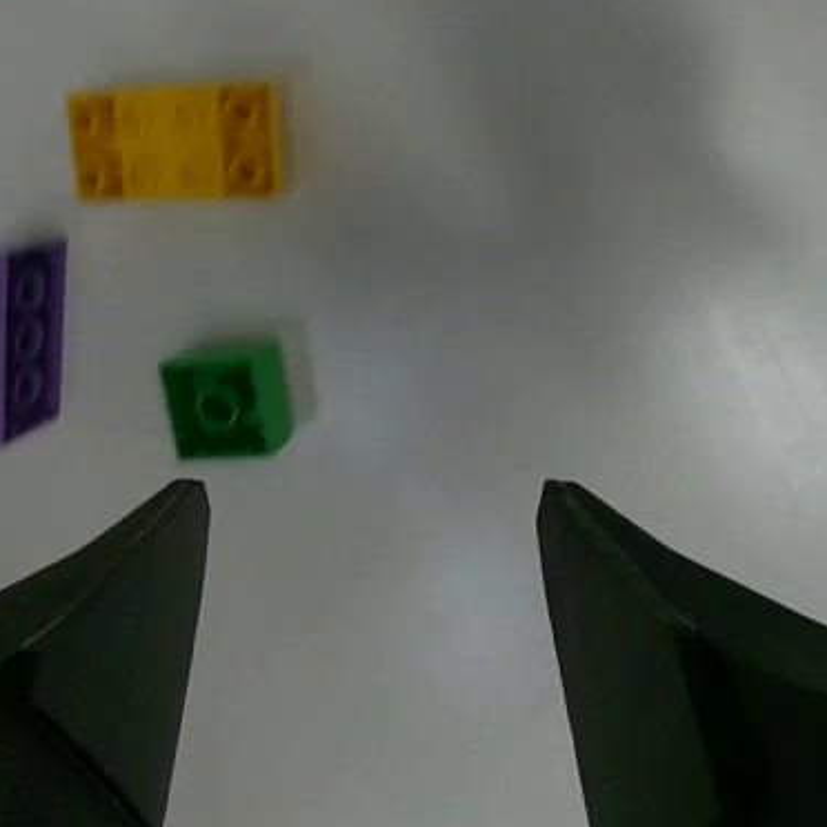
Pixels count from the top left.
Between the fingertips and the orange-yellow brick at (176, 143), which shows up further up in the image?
The orange-yellow brick at (176, 143) is further up in the image.
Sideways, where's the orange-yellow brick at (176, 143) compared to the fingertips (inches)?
Best guess: 2.2 in to the left.
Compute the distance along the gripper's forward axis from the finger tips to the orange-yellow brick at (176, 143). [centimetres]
I'd say 12.8 cm.
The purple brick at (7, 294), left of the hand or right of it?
It's left for the purple brick at (7, 294).
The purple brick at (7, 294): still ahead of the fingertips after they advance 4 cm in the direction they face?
Yes.
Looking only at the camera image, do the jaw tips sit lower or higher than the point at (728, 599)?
The jaw tips are higher in the camera image.
